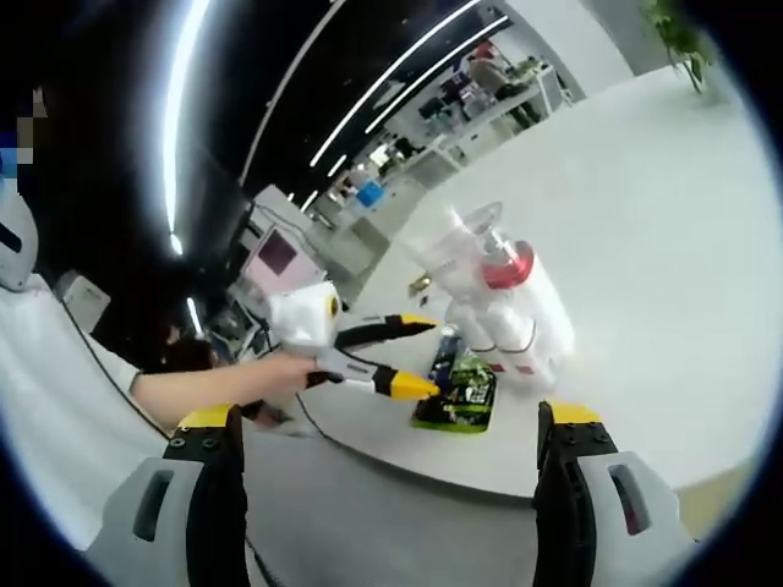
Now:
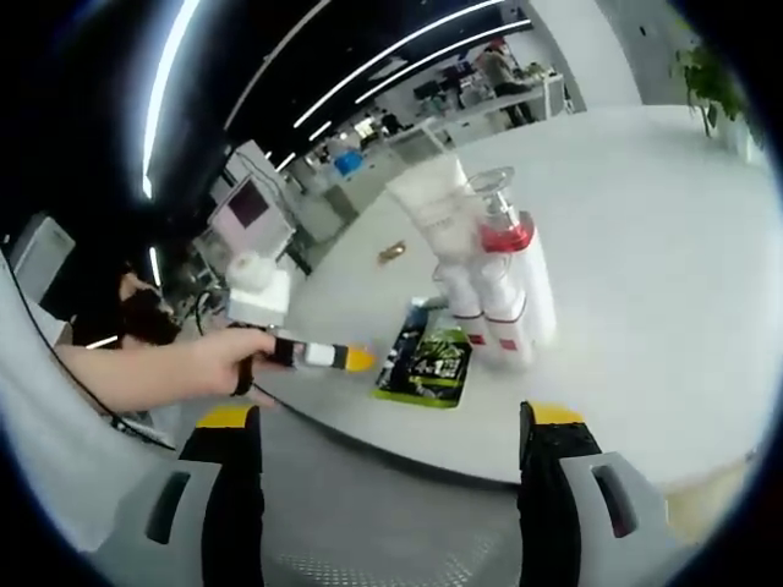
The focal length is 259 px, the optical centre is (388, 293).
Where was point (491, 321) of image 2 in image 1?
[504, 351]
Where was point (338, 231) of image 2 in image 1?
[370, 264]
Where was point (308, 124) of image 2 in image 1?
[324, 160]
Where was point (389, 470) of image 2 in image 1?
[428, 493]
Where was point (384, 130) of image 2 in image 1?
[399, 155]
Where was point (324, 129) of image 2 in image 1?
[341, 163]
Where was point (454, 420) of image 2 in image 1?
[485, 443]
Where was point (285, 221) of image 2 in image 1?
[315, 265]
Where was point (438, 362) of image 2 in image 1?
[468, 390]
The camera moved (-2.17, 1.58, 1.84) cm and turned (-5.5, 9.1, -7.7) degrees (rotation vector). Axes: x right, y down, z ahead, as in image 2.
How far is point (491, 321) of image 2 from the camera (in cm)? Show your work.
Same point in image 1: (504, 351)
Lens distortion: too large to triangulate
Depth ≈ 18.0 cm
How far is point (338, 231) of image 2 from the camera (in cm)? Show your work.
Same point in image 1: (370, 264)
Lens distortion: small
With the camera's turn undone = (370, 264) rotated by (5.5, -9.1, 7.7) degrees = (333, 232)
Shift in x = 333 − 338 = -5 px, too small to triangulate
Depth ≈ 392.8 cm
